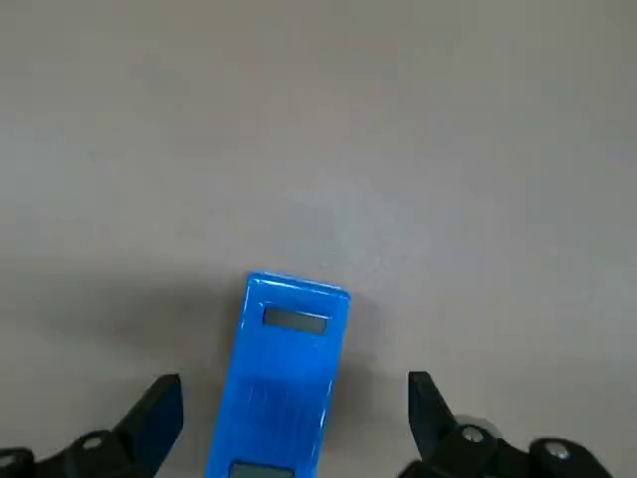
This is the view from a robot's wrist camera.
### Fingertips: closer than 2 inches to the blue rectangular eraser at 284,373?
Yes

